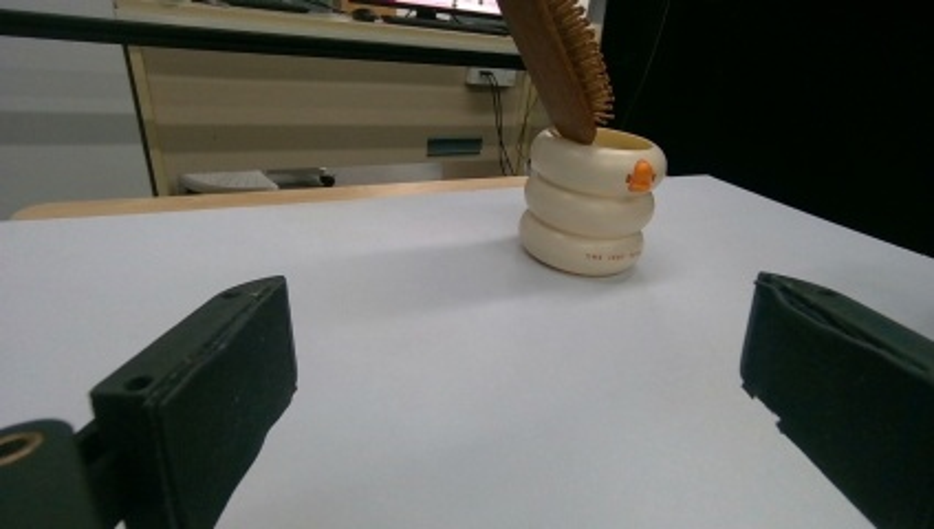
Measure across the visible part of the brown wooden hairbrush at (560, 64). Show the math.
Real span ~ 4.7 cm
Edges: (531, 77), (597, 48)
Apparent span = sqrt((597 - 531)**2 + (77 - 48)**2) = 72 px
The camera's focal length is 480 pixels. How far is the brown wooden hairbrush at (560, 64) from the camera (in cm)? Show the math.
Distance = focal length * real span / apparent span = 480 * 4.7 / 72 = 31.3 cm
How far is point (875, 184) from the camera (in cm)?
116.9
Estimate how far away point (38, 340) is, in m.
0.244
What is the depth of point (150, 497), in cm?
5.8
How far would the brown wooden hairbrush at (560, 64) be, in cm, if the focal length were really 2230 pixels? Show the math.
Distance = focal length * real span / apparent span = 2230 * 4.7 / 72 = 145.6 cm
